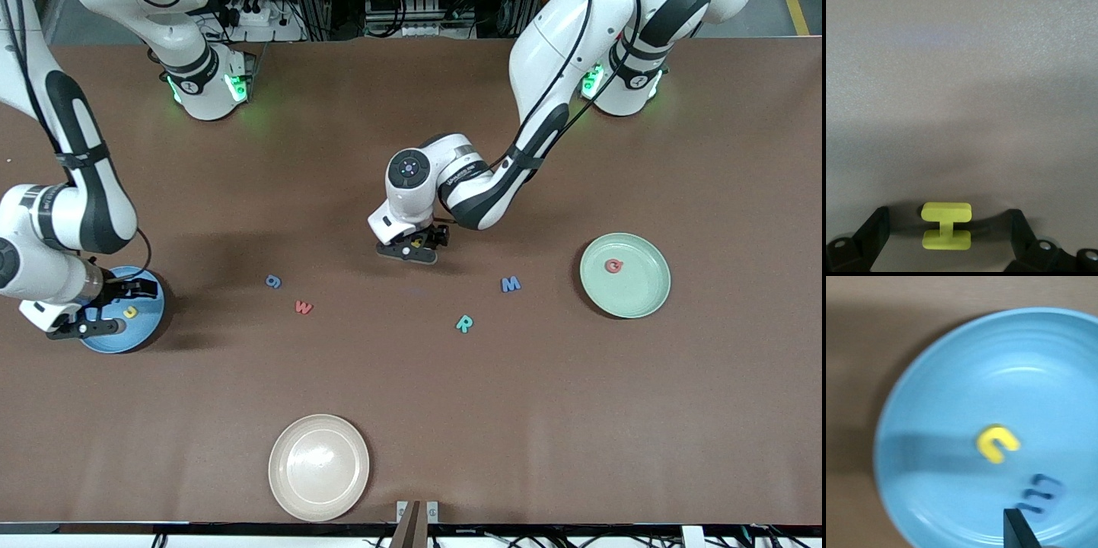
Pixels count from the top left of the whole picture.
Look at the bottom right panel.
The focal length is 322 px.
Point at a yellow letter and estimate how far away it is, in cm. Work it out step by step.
Location: (988, 445)
Edge pixels: (984, 456), (1009, 431)
Span in the image = √((1009 - 984)² + (456 - 431)²) = 35 px
True span ≈ 2.4 cm
Depth = focal length · true span / span in the image = 322 · 2.4 / 35 = 22.1 cm
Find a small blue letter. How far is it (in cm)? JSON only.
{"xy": [1042, 494], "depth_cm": 23.6}
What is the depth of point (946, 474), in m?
0.230
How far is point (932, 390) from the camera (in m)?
0.209
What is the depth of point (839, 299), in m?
0.201
